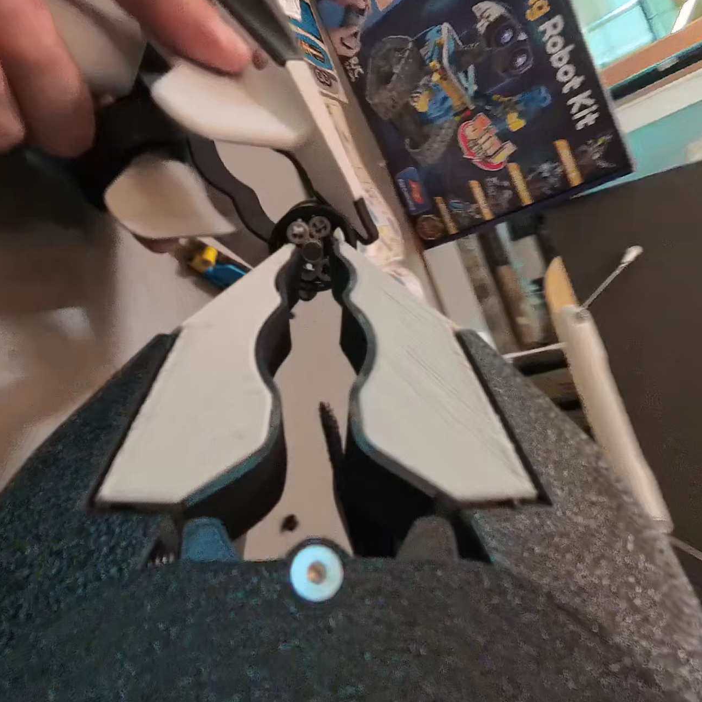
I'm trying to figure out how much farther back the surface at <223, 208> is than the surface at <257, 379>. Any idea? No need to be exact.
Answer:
around 8 cm
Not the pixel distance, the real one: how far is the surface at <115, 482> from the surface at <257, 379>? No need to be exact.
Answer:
around 3 cm
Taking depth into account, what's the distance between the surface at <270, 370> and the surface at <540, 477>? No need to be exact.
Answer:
around 6 cm
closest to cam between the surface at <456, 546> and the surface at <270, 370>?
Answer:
the surface at <456, 546>
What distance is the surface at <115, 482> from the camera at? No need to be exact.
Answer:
around 7 cm
